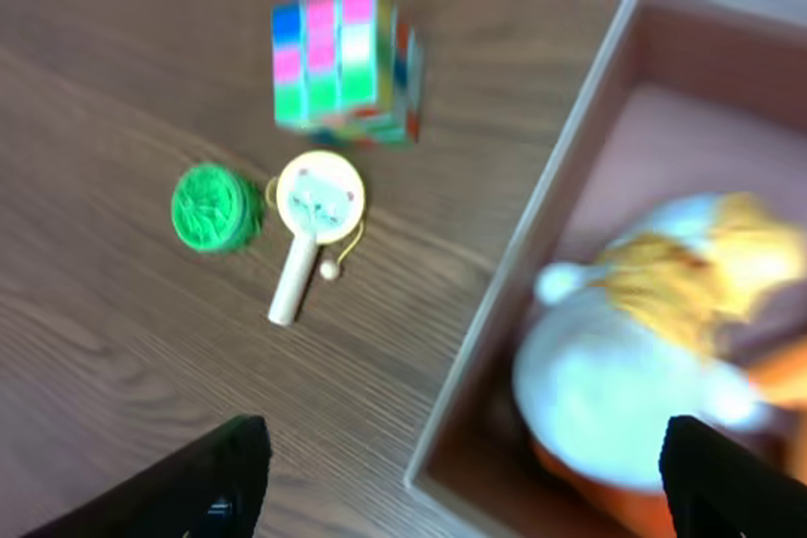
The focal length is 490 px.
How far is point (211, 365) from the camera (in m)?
0.308
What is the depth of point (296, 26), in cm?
23.0
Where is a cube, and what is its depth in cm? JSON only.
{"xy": [347, 53], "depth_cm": 22.1}
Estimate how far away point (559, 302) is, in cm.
19.6
